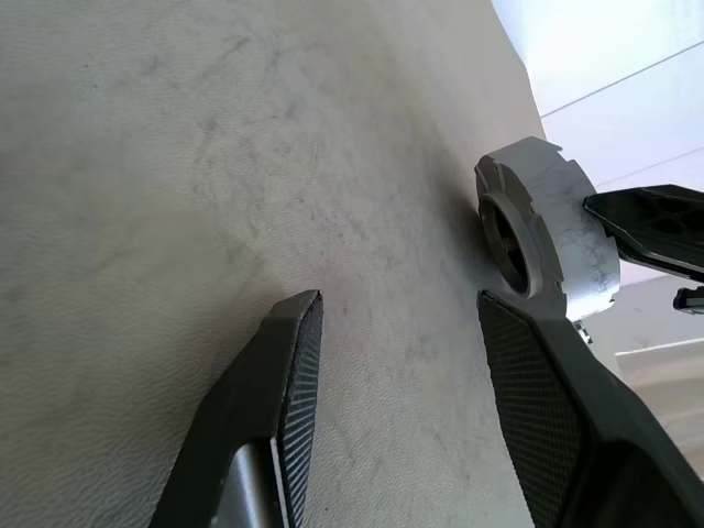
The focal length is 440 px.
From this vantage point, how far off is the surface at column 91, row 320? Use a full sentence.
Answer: The z-distance from the camera to the surface at column 91, row 320 is 0.067 meters.
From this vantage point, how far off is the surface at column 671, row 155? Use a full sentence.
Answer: The z-distance from the camera to the surface at column 671, row 155 is 1.006 meters.
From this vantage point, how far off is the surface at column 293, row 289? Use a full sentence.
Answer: The z-distance from the camera to the surface at column 293, row 289 is 0.103 meters.
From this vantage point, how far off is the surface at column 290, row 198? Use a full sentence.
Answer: The z-distance from the camera to the surface at column 290, row 198 is 0.113 meters.
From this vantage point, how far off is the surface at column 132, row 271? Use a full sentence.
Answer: The z-distance from the camera to the surface at column 132, row 271 is 0.074 meters.
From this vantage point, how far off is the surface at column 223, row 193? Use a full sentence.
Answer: The z-distance from the camera to the surface at column 223, row 193 is 0.095 meters.
